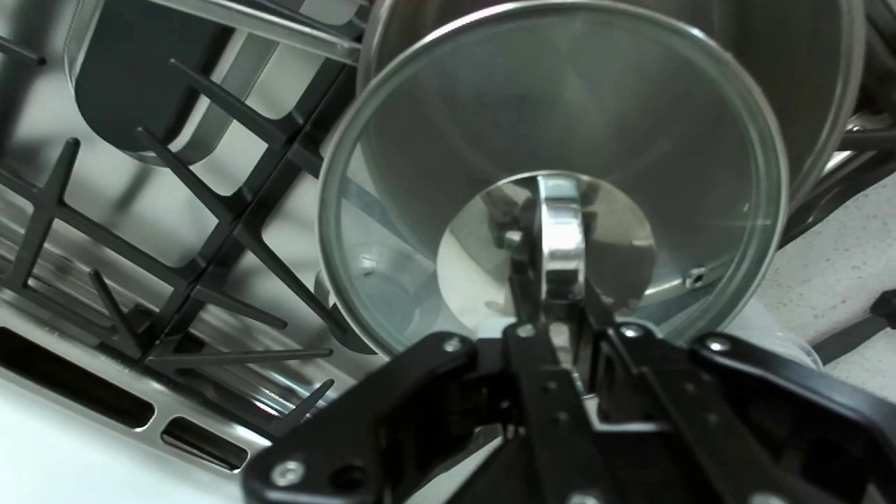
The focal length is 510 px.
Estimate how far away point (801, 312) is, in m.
0.40
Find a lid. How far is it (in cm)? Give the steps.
Location: (579, 88)
Edge pixels: (320, 185), (785, 162)
Span in pixels = sqrt((785 - 320)^2 + (185 - 162)^2) = 466 px
Actual span: about 15.6 cm
Distance = focal length * actual span / span in pixels = 510 * 15.6 / 466 = 17.1 cm
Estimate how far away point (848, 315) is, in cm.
39.3
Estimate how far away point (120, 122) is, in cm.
36.2
